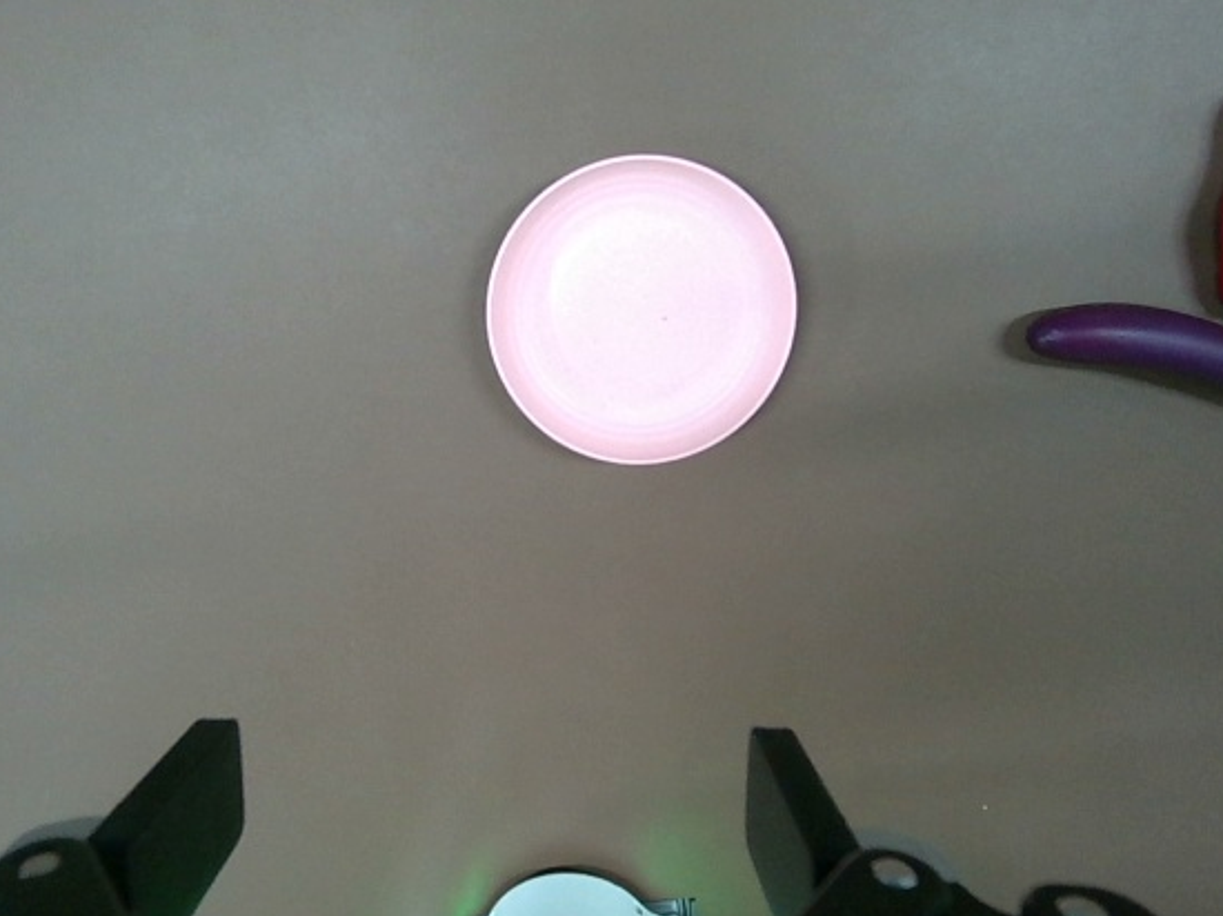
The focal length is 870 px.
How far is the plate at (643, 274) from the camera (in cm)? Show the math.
Real size ≈ 19.8 cm
Opposite edges: (641, 156), (641, 463)
Size in the image = 463 − 156 = 307 px
Depth = focal length × real size / size in the image = 870 × 19.8 / 307 = 56.1 cm
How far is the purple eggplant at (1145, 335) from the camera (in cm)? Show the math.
Real size ≈ 3.8 cm
Opposite edges: (1139, 368), (1151, 307)
Size in the image = √((1151 − 1139)² + (368 − 307)²) = 62 px
Depth = focal length × real size / size in the image = 870 × 3.8 / 62 = 53.3 cm
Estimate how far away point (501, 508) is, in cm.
62.2
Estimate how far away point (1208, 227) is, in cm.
54.9
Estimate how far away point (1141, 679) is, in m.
0.634
